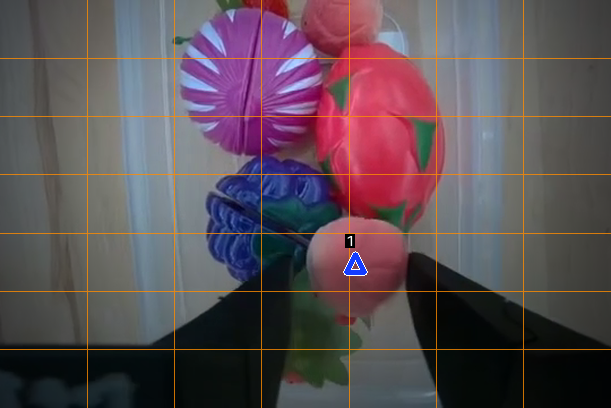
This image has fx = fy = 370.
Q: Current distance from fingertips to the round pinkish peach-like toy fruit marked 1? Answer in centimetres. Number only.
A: 1.5
